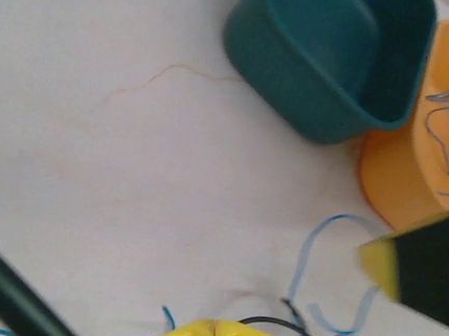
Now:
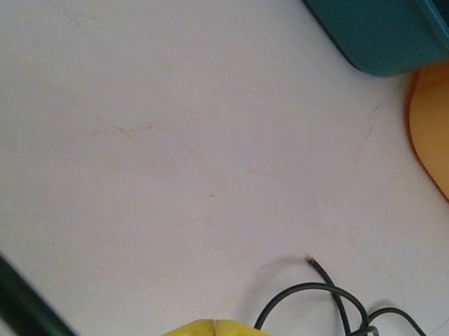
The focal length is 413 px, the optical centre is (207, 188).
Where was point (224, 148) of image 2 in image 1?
[197, 210]
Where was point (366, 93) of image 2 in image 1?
[320, 158]
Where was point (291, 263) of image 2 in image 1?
[253, 296]
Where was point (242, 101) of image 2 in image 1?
[210, 174]
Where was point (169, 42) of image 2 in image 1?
[152, 137]
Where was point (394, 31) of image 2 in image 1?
[325, 113]
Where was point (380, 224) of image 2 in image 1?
[339, 263]
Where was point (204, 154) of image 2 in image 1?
[181, 215]
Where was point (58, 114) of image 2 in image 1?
[74, 195]
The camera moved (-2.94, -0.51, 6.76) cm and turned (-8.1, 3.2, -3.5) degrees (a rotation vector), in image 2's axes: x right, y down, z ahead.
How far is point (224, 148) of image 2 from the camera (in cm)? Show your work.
Match in image 1: (197, 210)
Lens distortion: small
Without the rotation = (197, 210) rotated by (8.1, -3.2, 3.5) degrees = (174, 150)
Parallax in x = 174 - 224 = -50 px
Pixels from centre = 174 - 207 = -33 px
Depth = (focal length * move right - pixels from centre * move ahead) / parallax = (413 * (-2.94) - (-33) * 6.76) / (-50) = (-1214.22 - (-223.08)) / (-50) = -991.14 / (-50) = 19.8 cm
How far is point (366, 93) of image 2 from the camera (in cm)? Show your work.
Match in image 1: (320, 158)
Lens distortion: small
Without the rotation = (320, 158) rotated by (8.1, -3.2, 3.5) degrees = (301, 106)
Parallax in x = 301 - 366 = -65 px
Pixels from centre = 301 - 207 = 94 px
Depth = (focal length * move right - pixels from centre * move ahead) / parallax = (413 * (-2.94) - 94 * 6.76) / (-65) = (-1214.22 - 635.44) / (-65) = -1849.66 / (-65) = 28.5 cm
